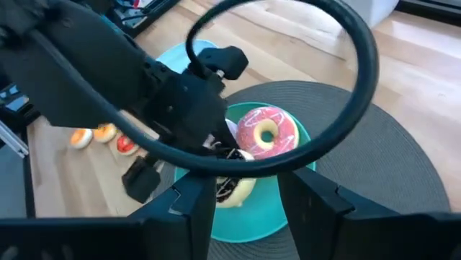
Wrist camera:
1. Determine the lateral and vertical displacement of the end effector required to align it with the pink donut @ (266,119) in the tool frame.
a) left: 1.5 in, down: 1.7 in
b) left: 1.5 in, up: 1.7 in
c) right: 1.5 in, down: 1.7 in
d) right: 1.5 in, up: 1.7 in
c
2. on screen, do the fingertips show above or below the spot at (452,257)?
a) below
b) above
b
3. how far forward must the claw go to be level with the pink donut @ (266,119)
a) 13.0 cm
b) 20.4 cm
b
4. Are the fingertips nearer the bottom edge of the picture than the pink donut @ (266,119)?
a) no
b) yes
b
